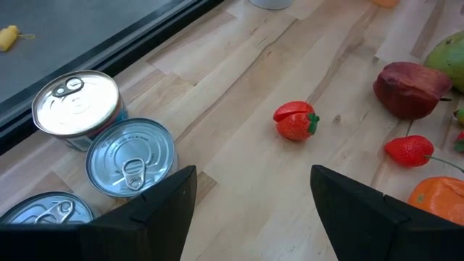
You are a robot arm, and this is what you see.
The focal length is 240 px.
How should I move — left/right, up/down — so the gripper aims at the green fruit located at (445, 57)?
The alignment correction needed for the green fruit located at (445, 57) in the tool frame is 28.2 cm to the right and 4.3 cm up.

I want to know the distance between the gripper fingertips and the small red fruit located at (409, 149).
From the end effector fingertips to the small red fruit located at (409, 149) it is 23.8 cm.

What is the depth gap between the gripper fingertips and the green fruit located at (445, 57), along the approach direction only?
In the pointing direction, the distance still to close between the jaws and the green fruit located at (445, 57) is 24.3 cm.

